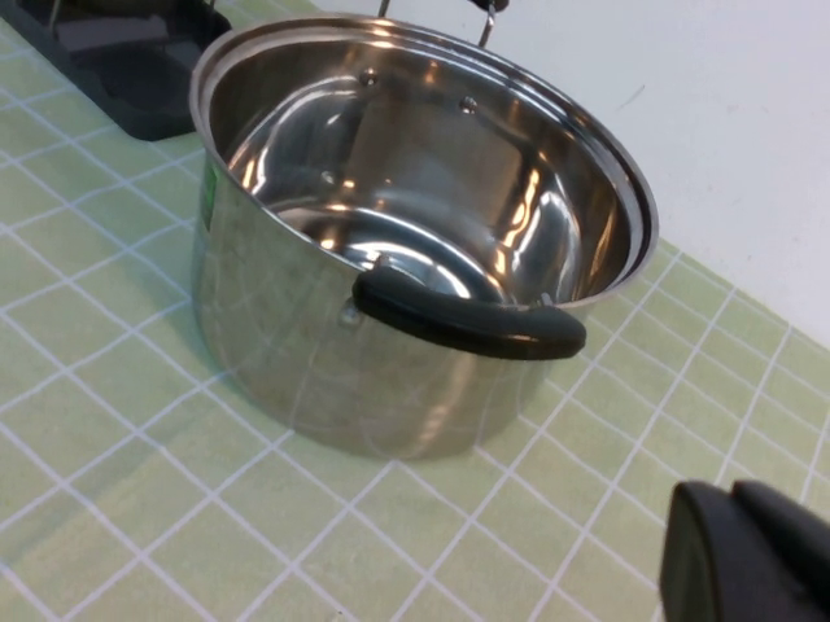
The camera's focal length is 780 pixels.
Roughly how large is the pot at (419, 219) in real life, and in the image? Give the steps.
Actual size ≈ 21.6 cm
Opposite edges: (197, 239), (656, 230)
Apparent size = sqrt((656 - 197)^2 + (239 - 230)^2) = 459 px
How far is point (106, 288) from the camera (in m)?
0.42
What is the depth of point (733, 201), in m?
0.60
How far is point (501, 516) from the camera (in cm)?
40.2
